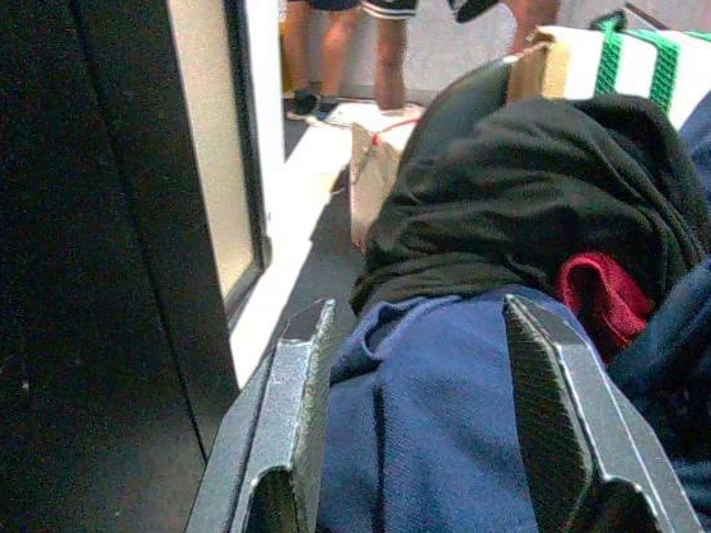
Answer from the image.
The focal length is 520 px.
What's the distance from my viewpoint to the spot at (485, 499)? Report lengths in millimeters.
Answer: 172mm.
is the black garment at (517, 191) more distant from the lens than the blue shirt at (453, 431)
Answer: Yes.
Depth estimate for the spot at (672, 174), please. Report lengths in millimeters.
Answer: 251mm.
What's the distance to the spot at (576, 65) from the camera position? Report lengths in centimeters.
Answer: 36cm.
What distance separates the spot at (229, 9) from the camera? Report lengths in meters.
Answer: 0.94m.
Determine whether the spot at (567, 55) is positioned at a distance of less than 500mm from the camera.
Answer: Yes.
